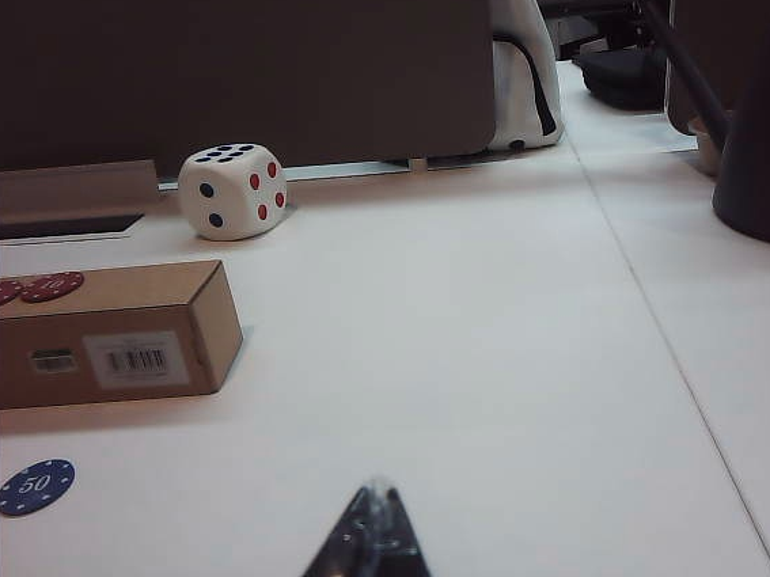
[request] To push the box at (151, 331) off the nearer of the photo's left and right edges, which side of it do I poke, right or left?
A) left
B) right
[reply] B
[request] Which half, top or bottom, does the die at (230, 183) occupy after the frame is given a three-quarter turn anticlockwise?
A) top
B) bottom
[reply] A
